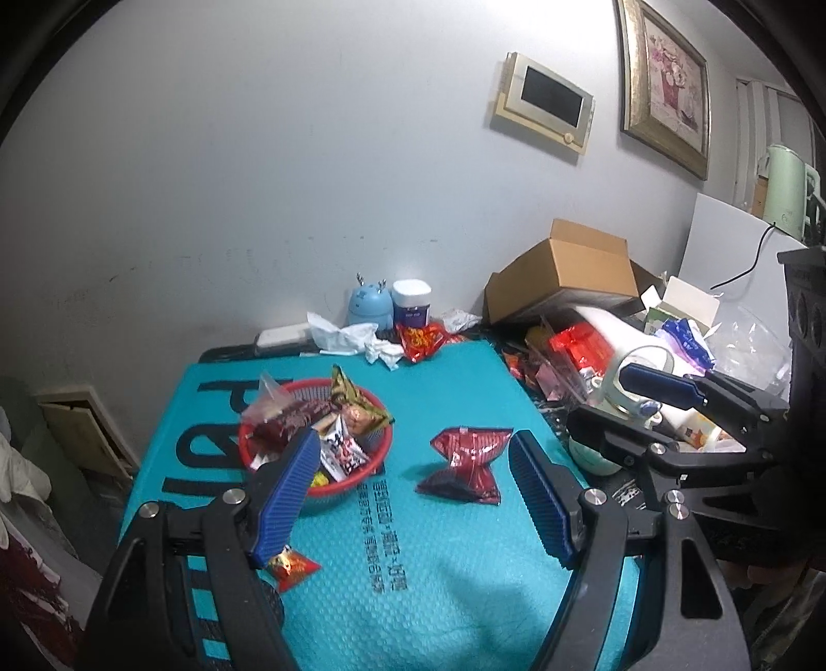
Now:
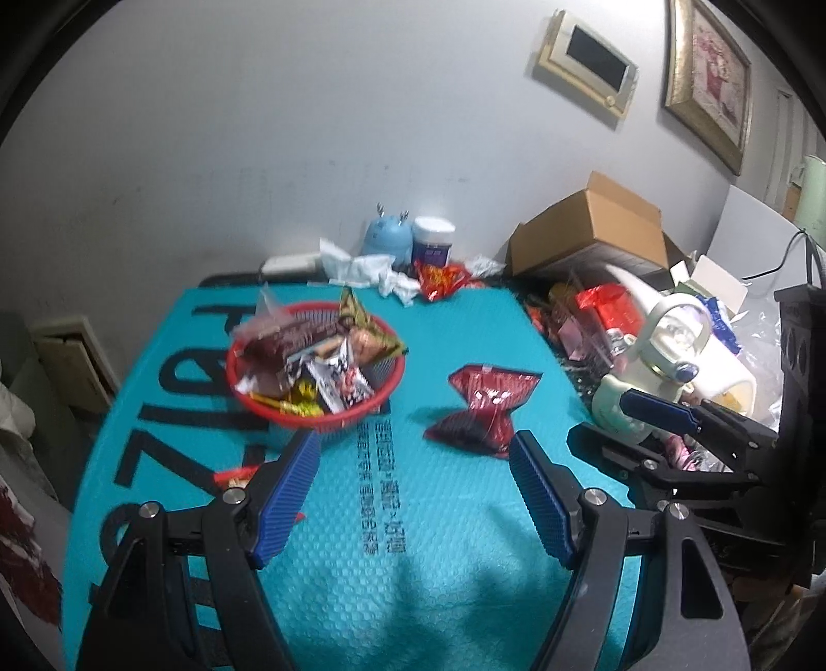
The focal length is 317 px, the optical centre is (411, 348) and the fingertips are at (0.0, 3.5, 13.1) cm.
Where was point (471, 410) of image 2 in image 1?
[452, 468]
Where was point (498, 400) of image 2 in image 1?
[475, 456]
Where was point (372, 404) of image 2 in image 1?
[369, 470]
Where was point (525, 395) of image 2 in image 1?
[499, 449]
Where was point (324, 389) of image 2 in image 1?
[326, 460]
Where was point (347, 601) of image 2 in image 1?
[362, 632]
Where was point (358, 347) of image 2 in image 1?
[351, 421]
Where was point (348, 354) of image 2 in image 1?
[343, 429]
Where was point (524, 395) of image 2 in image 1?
[498, 449]
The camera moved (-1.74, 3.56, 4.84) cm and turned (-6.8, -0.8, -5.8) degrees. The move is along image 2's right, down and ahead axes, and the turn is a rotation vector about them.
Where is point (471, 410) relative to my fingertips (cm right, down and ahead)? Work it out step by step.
Match in image 1: (452, 468)
Lens distortion: small
Corrected for the turn = (452, 468) rotated by (6.8, 0.8, 5.8) degrees = (445, 430)
Disparity in x = 445 − 471 = -26 px
Pixels from centre = 445 − 411 = 34 px
Depth = (focal length × move right − pixels from centre × move ahead) / disparity = (317 × (-1.74) − 34 × 4.84) / (-26) = (-551.58 − 164.56) / (-26) = -716.14 / (-26) = 27.5 cm
Right of the camera ≈ 5.4 cm
Down from the camera ≈ 5.5 cm
From the fingertips = (right, down, depth) − fingertips = (5.4, 5.5, 27.5) − (0.0, 3.5, 13.1) = (5.4, 2.0, 14.4) cm
Between the fingers? no
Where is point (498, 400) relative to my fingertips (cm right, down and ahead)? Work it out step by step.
Match in image 1: (475, 456)
Lens distortion: small
Corrected for the turn = (475, 456) rotated by (6.8, 0.8, 5.8) degrees = (468, 422)
Disparity in x = 468 − 498 = -30 px
Pixels from centre = 468 − 411 = 57 px
Depth = (focal length × move right − pixels from centre × move ahead) / disparity = (317 × (-1.74) − 57 × 4.84) / (-30) = (-551.58 − 275.88) / (-30) = -827.46 / (-30) = 27.6 cm
Right of the camera ≈ 7.9 cm
Down from the camera ≈ 4.6 cm
From the fingertips = (right, down, depth) − fingertips = (7.9, 4.6, 27.6) − (0.0, 3.5, 13.1) = (7.9, 1.1, 14.5) cm
Between the fingers? no
